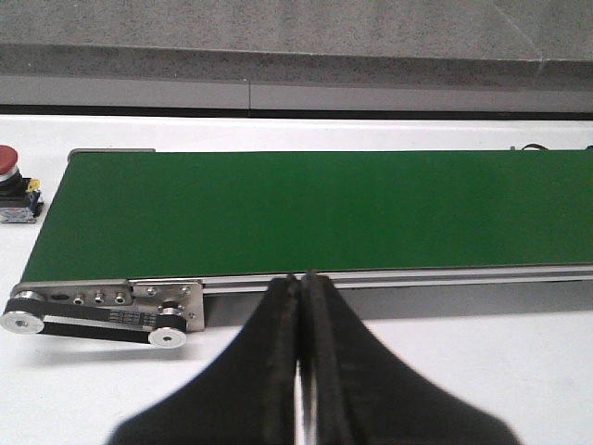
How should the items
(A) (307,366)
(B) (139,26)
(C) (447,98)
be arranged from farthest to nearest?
(C) (447,98)
(B) (139,26)
(A) (307,366)

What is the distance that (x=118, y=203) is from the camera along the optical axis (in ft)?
1.267

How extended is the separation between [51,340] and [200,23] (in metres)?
0.408

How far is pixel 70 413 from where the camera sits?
1.079ft

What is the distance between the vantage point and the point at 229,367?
0.243 ft

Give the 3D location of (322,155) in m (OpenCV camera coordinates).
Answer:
(0.025, -0.046, 0.453)

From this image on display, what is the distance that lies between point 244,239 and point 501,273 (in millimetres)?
210

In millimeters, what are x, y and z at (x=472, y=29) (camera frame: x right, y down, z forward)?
(240, -237, 630)

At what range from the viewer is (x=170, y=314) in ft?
1.123

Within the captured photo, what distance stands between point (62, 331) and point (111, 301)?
41mm

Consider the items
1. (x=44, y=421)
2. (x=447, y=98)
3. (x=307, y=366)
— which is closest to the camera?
(x=307, y=366)

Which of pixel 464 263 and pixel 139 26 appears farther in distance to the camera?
pixel 139 26

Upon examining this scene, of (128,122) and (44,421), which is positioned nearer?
(44,421)

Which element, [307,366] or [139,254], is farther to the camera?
[139,254]

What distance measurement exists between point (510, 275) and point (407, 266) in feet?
0.287

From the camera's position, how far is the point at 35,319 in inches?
12.23

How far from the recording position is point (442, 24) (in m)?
0.636

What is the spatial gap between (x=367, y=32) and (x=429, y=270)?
36.4 cm

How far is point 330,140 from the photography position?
58.7cm

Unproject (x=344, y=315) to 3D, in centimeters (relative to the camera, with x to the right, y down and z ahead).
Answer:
(1.0, 2.3, 9.3)

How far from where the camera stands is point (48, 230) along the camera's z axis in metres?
0.360

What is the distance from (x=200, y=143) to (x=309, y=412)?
1.663 ft

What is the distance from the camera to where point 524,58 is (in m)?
0.577
